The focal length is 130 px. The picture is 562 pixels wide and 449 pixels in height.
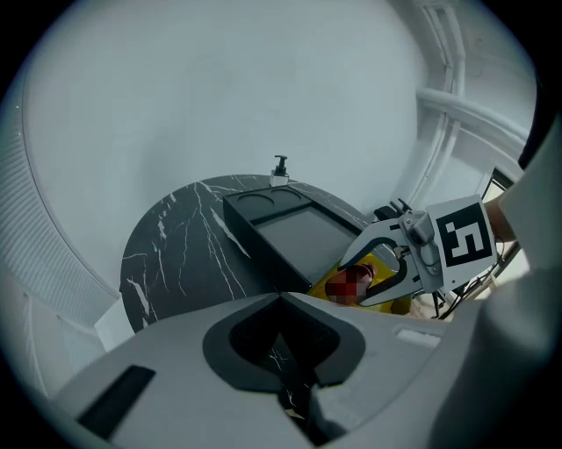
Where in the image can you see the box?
[383, 260]

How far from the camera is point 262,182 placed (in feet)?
2.00

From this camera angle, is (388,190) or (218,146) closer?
(218,146)

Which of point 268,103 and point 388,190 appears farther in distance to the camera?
point 388,190

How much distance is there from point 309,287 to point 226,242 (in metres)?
0.21

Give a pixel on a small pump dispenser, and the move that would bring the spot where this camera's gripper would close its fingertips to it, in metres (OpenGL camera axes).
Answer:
(279, 167), offset (-0.010, 0.302, -0.428)

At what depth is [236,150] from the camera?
1.965 feet

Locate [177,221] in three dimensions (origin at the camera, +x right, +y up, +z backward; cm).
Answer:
(-27.4, 1.0, -30.5)

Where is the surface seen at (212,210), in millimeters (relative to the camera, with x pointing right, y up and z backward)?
(-201, 46, -371)

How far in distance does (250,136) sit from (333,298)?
72.8 centimetres

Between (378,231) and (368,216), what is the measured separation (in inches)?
74.25

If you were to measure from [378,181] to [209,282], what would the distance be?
174.4cm

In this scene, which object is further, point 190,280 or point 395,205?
point 395,205

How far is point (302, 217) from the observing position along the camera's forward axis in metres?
0.30

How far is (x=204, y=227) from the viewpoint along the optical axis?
1.003 ft

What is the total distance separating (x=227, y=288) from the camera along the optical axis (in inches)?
8.05

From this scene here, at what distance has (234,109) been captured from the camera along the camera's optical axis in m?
0.47

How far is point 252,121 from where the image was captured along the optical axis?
21.36 inches

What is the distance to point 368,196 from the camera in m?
1.38
